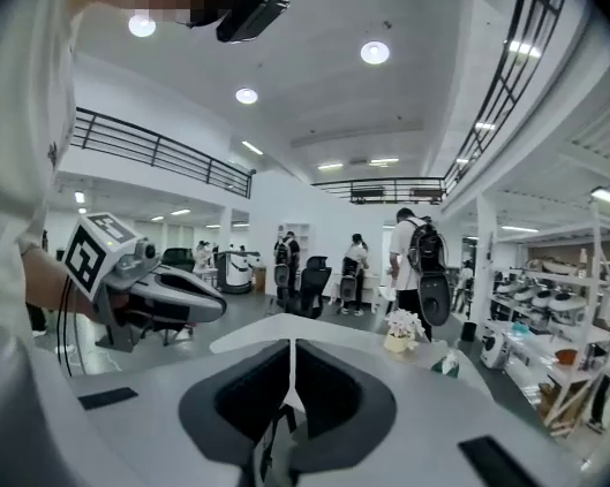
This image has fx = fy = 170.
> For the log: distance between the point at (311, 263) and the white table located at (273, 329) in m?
~1.25 metres
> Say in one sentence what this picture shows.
A fisheye view from a gripper shows a bright, high-ceilinged workshop where several people stand wearing backpack-like gear.
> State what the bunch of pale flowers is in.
The pale flowers are in a small, light-coloured pot.
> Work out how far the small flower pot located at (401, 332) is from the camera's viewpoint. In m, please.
~0.70 metres
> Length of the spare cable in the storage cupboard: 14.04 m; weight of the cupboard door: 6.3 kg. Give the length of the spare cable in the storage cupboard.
14.04 m
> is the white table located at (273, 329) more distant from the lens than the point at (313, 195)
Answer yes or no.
No
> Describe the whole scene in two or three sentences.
A large white room with round ceiling lights and an upper level edged by dark railings is seen through a wide-angle lens. Dark gripper jaws fill the bottom of the view, and a handheld device with a black-and-white marker cube is at the left. People with dark gear on their backs stand in the middle distance, and white shelves full of equipment line the right side.
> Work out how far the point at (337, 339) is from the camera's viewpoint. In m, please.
~0.88 metres
